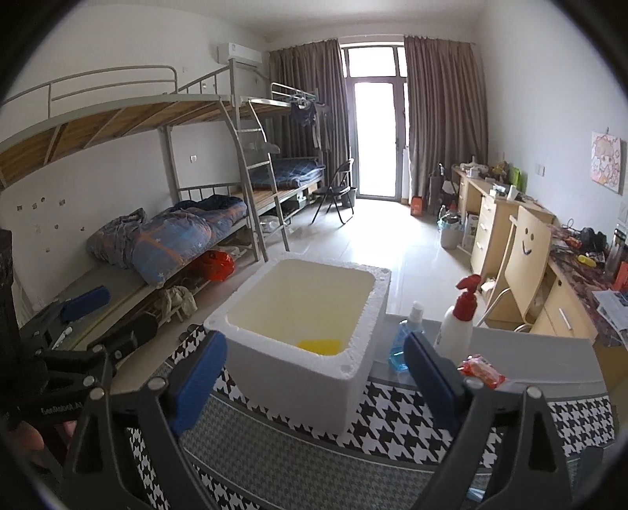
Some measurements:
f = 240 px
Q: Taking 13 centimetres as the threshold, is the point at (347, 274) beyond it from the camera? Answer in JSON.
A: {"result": true}
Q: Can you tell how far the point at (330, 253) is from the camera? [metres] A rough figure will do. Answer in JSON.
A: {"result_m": 2.27}
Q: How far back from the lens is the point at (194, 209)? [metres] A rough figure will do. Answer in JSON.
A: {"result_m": 1.81}
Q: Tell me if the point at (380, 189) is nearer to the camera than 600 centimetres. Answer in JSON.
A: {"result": true}
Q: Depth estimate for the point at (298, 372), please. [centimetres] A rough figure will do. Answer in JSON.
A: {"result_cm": 20}
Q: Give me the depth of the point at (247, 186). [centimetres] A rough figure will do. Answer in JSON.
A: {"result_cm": 167}
